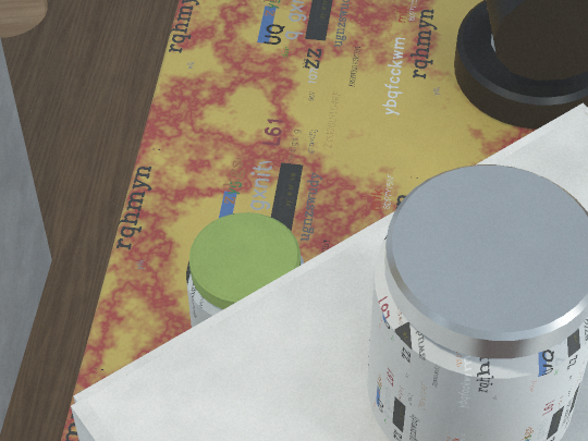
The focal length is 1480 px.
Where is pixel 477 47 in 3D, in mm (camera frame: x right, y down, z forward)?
(139, -131, 1117)

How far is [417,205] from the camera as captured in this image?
505mm

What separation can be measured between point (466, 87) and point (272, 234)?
0.882 ft

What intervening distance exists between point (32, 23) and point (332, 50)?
257 mm

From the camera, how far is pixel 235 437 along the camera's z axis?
1.840 feet

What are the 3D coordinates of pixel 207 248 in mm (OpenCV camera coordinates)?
(-53, 17, 915)

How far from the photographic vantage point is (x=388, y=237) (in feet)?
1.635

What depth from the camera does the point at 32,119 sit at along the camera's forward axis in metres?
2.215

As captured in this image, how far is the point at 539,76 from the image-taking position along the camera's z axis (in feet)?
3.534

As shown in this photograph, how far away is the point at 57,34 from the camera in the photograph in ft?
7.613

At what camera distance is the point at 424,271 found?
488mm

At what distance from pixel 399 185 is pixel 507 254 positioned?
1.935 feet

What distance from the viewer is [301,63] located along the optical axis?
1.155 metres

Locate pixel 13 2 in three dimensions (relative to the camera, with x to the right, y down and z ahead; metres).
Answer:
(-0.185, -0.144, 0.989)

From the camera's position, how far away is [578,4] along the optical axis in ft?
3.348
